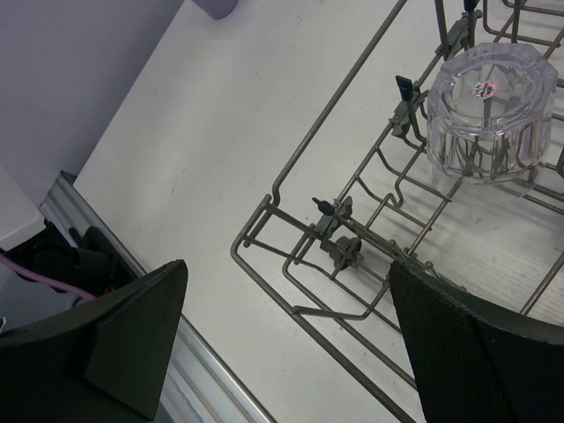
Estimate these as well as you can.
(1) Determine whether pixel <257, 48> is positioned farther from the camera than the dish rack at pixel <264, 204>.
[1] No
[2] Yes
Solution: 2
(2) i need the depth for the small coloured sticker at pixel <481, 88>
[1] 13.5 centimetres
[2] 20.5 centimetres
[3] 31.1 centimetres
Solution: 2
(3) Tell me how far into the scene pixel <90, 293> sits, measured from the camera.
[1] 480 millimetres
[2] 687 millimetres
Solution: 1
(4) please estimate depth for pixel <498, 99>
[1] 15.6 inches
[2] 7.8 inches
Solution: 2
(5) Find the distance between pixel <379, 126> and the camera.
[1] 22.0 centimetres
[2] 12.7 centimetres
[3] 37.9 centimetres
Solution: 3
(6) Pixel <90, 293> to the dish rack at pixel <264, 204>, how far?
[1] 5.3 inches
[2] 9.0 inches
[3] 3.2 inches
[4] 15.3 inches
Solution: 4
